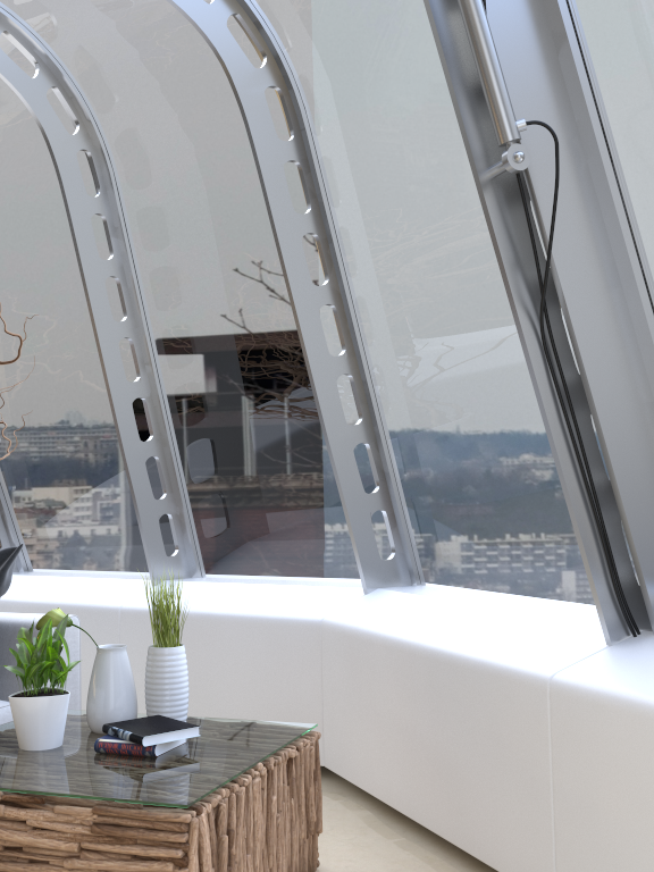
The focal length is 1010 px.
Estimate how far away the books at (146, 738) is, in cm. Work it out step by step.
Edges: (94, 743), (199, 731)
Real span ≈ 29.3 cm
Span in the image = sqrt((199 - 94)^2 + (743 - 731)^2) = 106 px
Depth = focal length * real span / span in the image = 1010 * 29.3 / 106 = 279.2 cm
